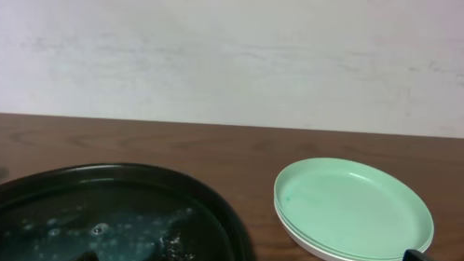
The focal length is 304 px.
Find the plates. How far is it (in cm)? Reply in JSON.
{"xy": [351, 209], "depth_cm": 38.2}
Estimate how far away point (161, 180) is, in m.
0.42
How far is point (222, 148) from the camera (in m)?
0.53
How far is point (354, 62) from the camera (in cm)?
53.9
